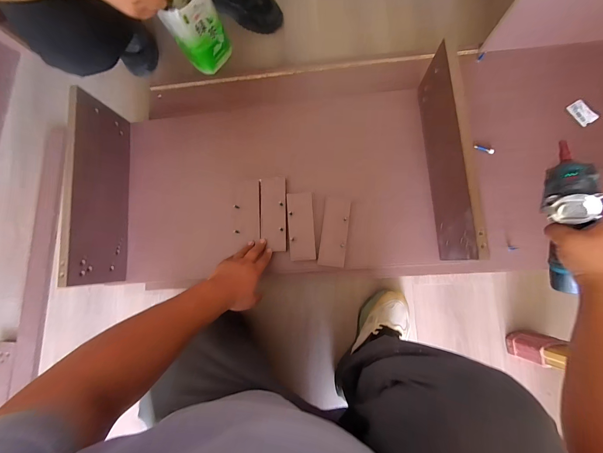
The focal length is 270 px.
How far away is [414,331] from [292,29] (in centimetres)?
98.9

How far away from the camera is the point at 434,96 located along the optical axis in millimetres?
614

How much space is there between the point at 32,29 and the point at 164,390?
2.421 feet

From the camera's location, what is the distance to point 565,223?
41.1cm

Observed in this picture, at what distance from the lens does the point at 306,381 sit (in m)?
0.703

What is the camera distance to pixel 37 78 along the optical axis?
99.2 centimetres

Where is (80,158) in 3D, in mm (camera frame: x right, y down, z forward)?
(-489, -150, 603)

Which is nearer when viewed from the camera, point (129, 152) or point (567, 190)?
point (567, 190)

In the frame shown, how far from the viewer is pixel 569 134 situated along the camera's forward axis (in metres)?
0.705

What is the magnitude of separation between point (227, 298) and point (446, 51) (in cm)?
63.5

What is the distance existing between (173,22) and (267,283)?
600 mm

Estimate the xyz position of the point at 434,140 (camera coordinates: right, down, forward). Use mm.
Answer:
(306, -199, 629)

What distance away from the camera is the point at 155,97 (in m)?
0.810

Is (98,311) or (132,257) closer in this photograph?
(132,257)

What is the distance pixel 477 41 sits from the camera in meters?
0.774

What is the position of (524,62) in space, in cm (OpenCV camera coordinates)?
(58.0, -42.8, 71.0)

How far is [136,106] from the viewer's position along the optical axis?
3.042 ft

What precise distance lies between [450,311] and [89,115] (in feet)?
3.310

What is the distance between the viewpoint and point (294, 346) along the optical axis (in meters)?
0.730

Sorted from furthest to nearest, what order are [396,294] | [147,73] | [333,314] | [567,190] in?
[147,73] > [333,314] > [396,294] > [567,190]

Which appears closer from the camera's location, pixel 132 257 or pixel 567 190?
pixel 567 190

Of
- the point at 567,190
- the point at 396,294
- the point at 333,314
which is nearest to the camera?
the point at 567,190

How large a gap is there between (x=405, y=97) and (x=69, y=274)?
0.893m
